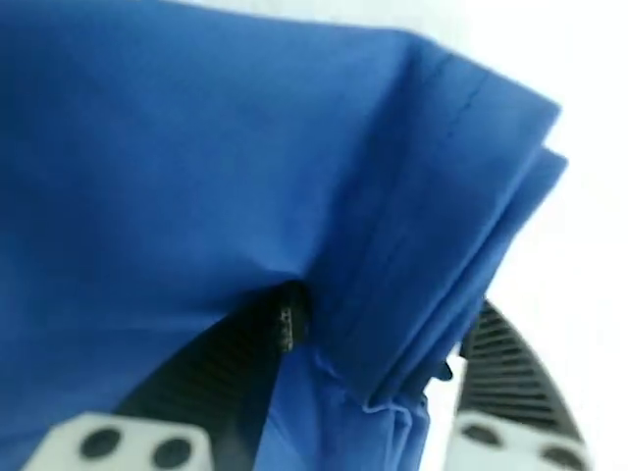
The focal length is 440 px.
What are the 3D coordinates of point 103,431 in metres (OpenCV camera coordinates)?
(-0.037, 0.033, 0.075)

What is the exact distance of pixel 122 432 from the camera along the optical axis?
2.95 inches

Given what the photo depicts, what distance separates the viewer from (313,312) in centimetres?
12.6

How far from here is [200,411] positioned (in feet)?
0.274

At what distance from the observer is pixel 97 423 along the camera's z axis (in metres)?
0.076

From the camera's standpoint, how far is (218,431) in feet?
0.262

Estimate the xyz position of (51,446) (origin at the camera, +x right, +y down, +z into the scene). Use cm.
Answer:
(-4.4, 3.4, 7.1)

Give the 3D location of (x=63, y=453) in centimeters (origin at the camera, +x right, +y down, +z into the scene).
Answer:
(-4.1, 3.5, 7.0)

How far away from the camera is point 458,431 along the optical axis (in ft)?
0.250

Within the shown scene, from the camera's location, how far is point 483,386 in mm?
89

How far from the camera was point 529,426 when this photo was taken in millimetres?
80

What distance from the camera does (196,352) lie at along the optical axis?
99mm
